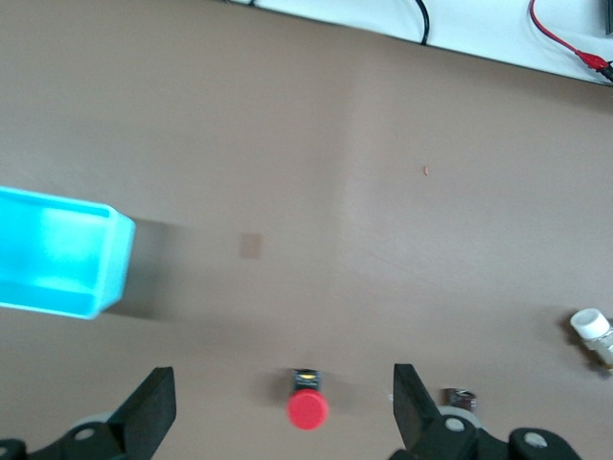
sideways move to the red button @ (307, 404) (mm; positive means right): 8
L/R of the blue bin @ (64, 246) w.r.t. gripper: left
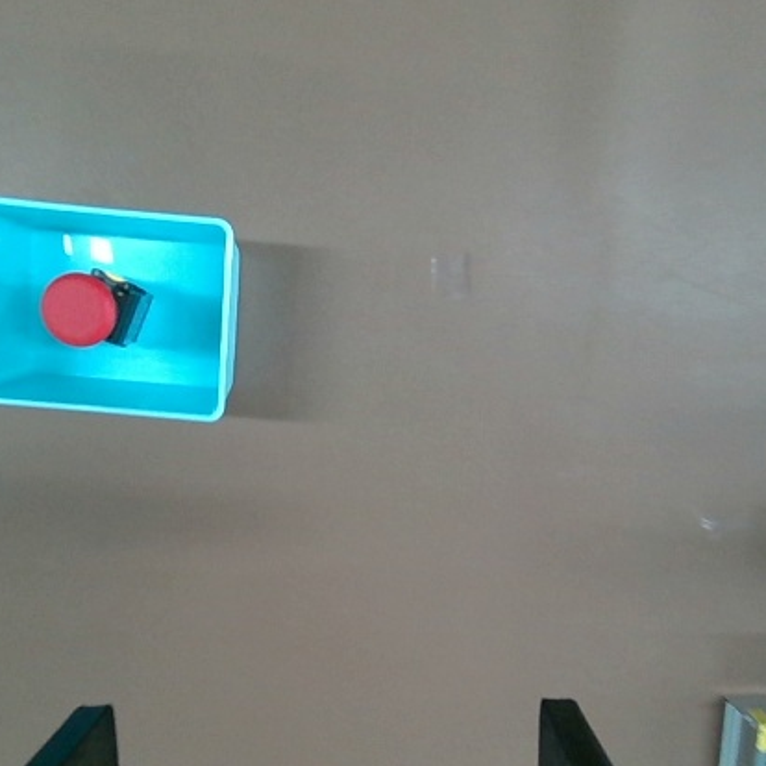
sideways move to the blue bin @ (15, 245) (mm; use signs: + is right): -205
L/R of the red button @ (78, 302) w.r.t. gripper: left
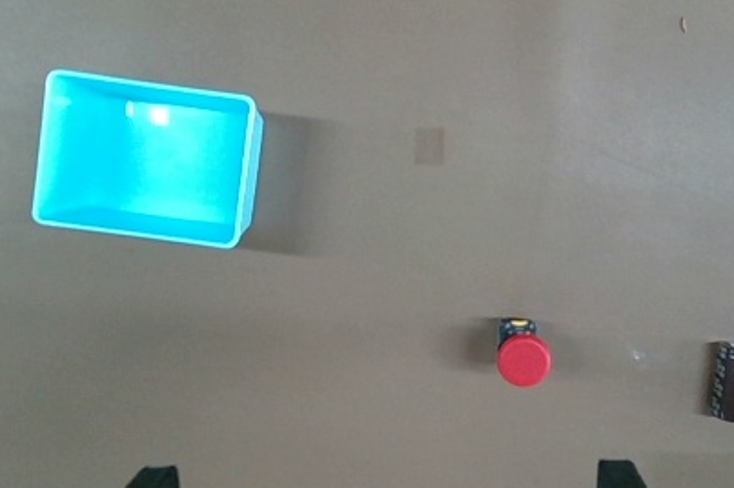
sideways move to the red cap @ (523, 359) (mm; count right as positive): 72
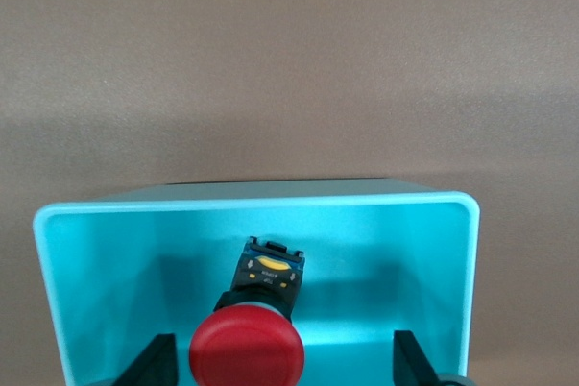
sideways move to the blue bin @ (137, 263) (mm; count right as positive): -71
